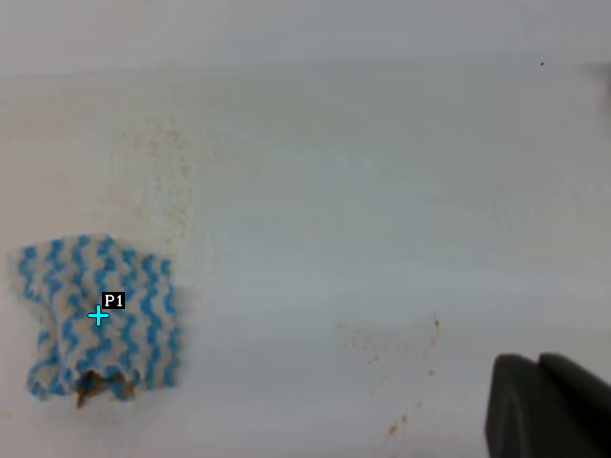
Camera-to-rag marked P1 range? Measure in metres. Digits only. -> 0.292
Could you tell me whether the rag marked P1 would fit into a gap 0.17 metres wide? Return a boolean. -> true
